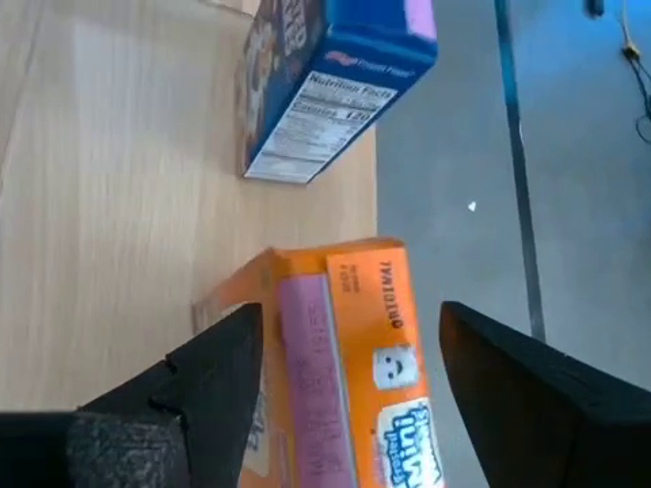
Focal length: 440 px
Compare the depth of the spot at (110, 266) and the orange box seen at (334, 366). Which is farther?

That would be the spot at (110, 266).

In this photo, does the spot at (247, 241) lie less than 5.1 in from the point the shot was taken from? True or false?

False

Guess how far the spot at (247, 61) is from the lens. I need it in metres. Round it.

Its depth is about 0.23 m.

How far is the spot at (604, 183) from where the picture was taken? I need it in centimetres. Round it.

213 cm, roughly.

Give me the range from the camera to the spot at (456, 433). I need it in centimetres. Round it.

144 cm.

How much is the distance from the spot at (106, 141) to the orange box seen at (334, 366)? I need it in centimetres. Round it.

The distance is about 18 cm.

